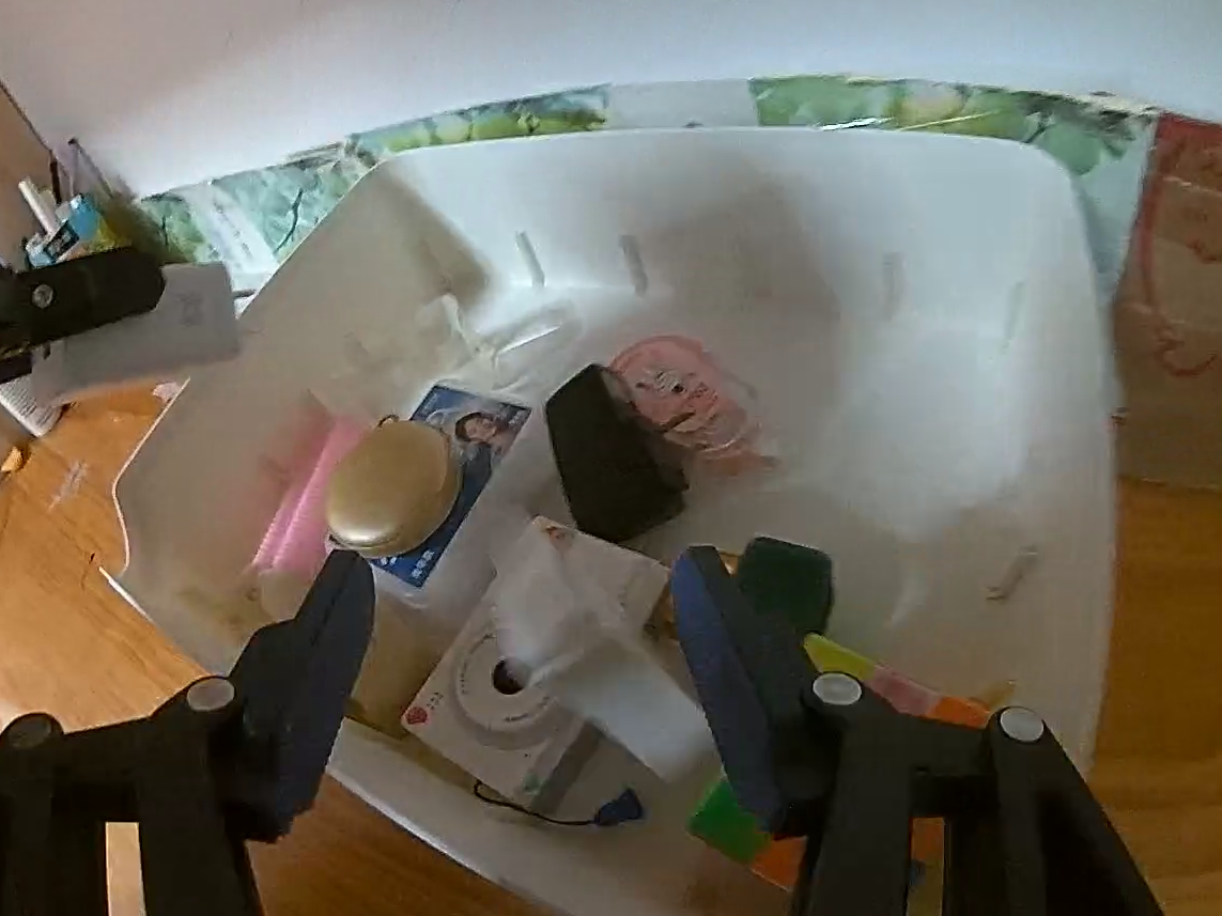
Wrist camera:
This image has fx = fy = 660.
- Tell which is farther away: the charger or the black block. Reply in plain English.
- The black block.
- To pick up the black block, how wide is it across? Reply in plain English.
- Around 4 cm across.
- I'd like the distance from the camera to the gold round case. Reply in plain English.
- The depth is 22 cm.
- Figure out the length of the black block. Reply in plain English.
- I'd say 6 cm.
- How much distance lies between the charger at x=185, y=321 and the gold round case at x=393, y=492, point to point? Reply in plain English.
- About 10 cm apart.
